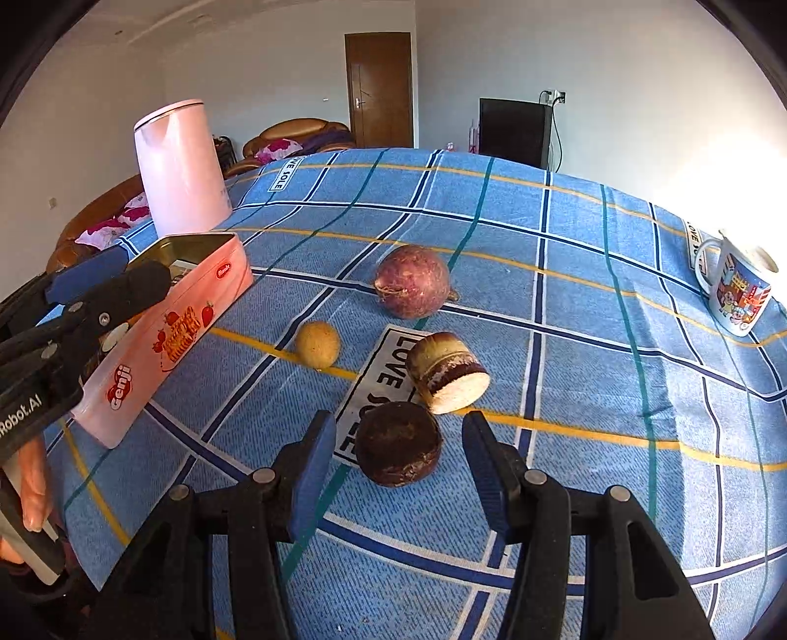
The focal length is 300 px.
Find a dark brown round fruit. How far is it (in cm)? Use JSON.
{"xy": [397, 438], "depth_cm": 10.3}
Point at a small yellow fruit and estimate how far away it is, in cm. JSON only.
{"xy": [318, 343], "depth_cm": 16.5}
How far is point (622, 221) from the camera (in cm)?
27.1
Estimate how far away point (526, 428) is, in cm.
13.8
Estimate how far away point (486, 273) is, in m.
0.24
